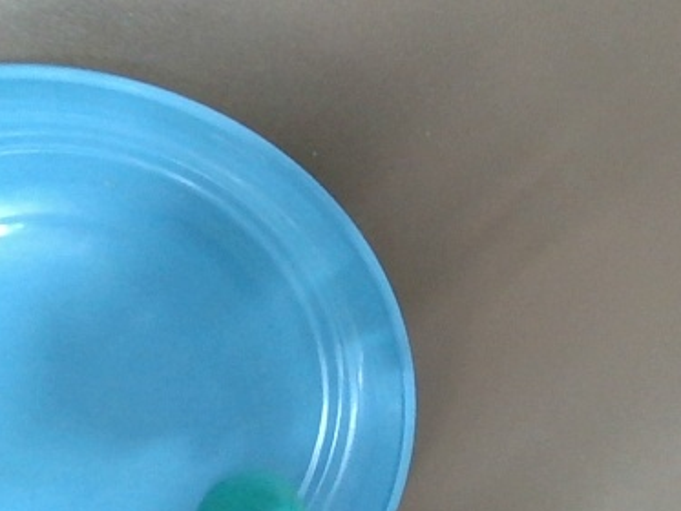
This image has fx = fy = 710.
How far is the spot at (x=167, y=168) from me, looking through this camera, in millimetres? Estimated at 177 mm.
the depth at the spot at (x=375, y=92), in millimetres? Maybe 201 mm.
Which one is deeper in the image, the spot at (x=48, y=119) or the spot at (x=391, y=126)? The spot at (x=391, y=126), by depth.
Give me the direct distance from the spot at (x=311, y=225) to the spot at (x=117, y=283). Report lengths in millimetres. It's about 55 mm.
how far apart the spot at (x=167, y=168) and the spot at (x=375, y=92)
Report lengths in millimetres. roughly 63 mm
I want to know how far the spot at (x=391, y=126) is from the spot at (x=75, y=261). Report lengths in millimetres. Close to 95 mm.
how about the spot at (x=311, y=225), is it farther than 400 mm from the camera No
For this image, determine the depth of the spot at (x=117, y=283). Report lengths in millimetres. Its depth is about 187 mm.
